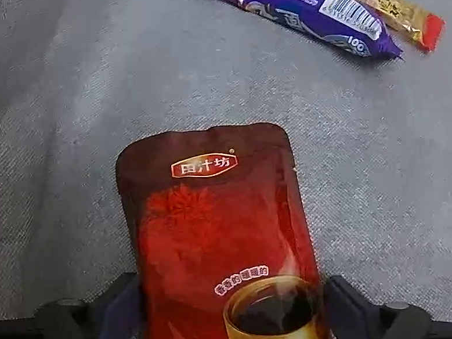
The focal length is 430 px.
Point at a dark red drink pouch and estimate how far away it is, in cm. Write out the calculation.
Pixel: (224, 256)
Edges: (137, 272), (314, 251)
Apparent size = sqrt((314 - 137)^2 + (272 - 251)^2) = 178 px
Physical size: about 6.4 cm
Distance = focal length * physical size / apparent size = 430 * 6.4 / 178 = 15.5 cm
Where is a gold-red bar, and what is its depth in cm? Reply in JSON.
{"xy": [394, 10], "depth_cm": 21.3}
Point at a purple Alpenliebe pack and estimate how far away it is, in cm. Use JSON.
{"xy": [300, 6], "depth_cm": 20.4}
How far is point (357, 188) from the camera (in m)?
0.183
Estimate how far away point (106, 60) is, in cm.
20.6
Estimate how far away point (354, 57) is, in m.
0.212
